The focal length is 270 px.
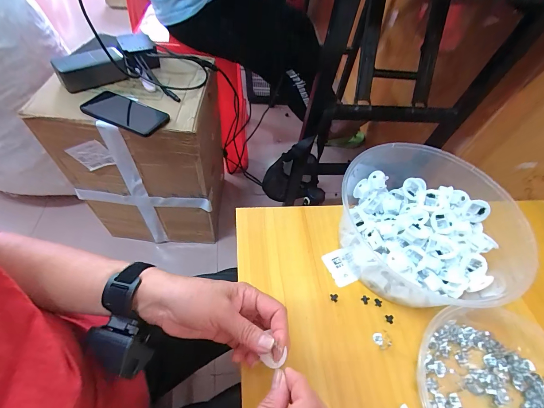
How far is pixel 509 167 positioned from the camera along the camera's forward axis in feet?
2.066

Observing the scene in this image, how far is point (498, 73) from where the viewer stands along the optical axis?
1.860ft

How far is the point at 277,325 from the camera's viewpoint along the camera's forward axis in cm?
25.3

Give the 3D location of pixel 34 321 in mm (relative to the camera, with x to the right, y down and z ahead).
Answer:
(-211, 105, 243)

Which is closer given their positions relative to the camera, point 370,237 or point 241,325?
point 241,325

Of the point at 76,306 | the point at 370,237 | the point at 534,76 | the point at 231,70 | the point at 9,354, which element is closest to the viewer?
the point at 9,354

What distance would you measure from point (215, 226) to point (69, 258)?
2.290ft

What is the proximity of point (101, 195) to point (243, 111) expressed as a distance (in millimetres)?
707

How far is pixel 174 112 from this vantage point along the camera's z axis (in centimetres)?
55.7

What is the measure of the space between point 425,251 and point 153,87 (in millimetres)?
609

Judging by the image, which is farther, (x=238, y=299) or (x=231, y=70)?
(x=231, y=70)

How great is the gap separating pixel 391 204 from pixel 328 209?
0.096 metres

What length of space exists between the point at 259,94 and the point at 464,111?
1138 millimetres

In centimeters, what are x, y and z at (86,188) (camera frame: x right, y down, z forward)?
(-46.8, -3.9, 69.0)

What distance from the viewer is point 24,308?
0.241m

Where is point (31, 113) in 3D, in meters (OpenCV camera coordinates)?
(-0.453, -0.170, 0.515)

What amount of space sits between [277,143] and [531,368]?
3.634 ft

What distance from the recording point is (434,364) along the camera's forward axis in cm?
31.6

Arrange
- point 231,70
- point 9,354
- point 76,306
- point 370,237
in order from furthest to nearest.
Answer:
point 231,70 > point 370,237 > point 76,306 > point 9,354

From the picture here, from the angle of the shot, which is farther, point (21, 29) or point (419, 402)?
point (21, 29)

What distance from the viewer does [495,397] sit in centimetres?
30.3

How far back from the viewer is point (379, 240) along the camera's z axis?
364 mm

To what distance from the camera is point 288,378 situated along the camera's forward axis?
0.710 ft
